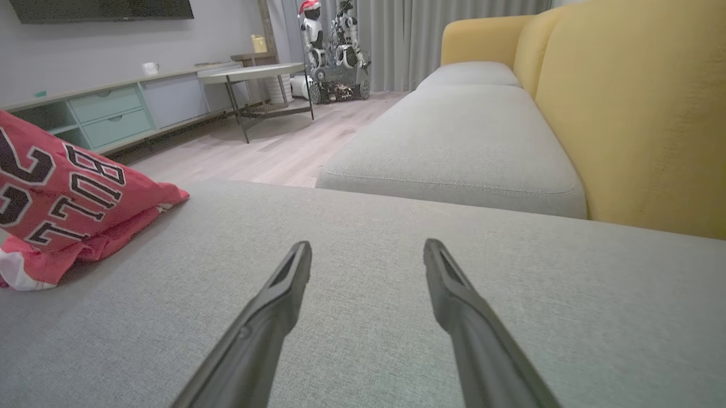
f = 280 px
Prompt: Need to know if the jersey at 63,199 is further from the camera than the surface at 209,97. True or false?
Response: false

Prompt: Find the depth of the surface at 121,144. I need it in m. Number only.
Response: 1.789

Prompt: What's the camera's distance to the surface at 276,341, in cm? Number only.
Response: 7.4

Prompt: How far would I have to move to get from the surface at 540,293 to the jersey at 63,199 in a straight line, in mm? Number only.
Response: 519

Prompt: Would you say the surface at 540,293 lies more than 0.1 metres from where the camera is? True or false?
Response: true

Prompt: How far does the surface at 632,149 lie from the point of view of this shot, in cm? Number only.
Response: 41.5

